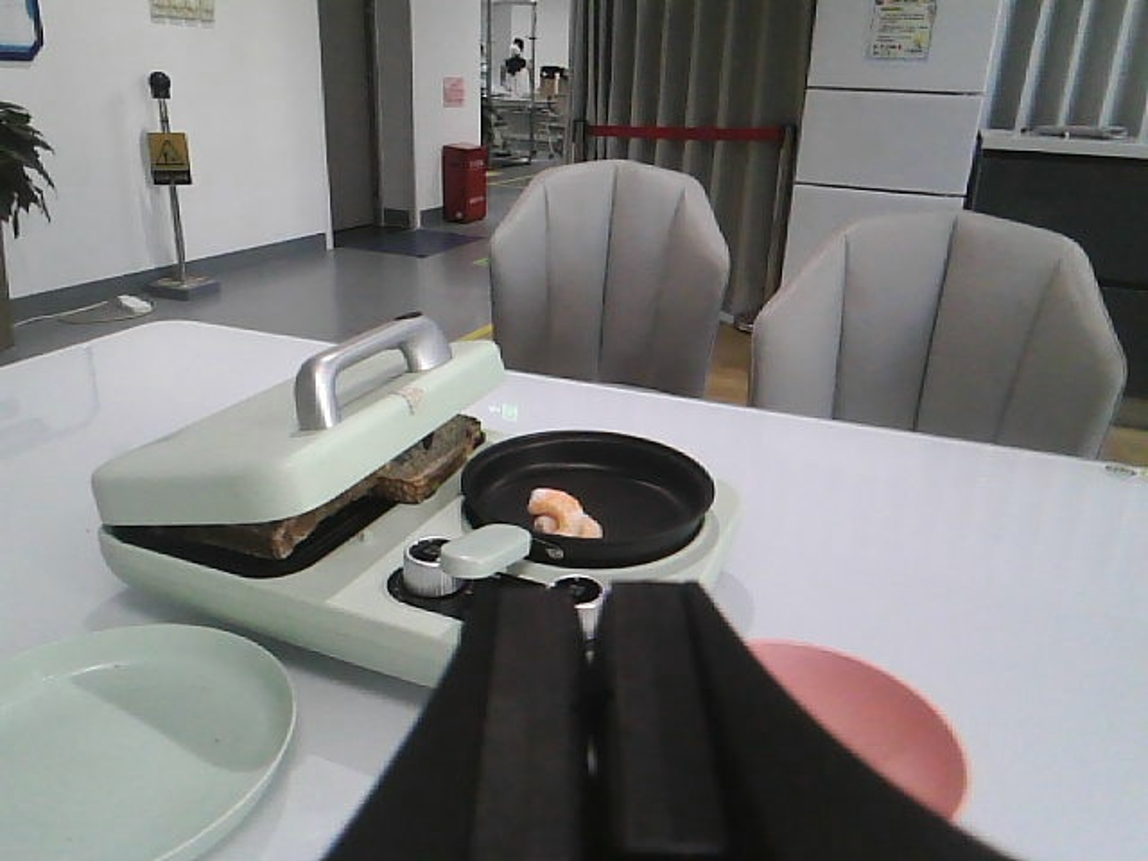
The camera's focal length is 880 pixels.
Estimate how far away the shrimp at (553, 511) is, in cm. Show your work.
Actual size ≈ 3.8 cm
Opposite edges: (527, 508), (589, 516)
Size in the image = √((589 − 527)² + (516 − 508)²) = 63 px
Depth = focal length × actual size / size in the image = 880 × 3.8 / 63 = 53.1 cm
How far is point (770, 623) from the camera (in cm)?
56.4
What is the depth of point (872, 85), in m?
2.967
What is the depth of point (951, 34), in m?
2.817
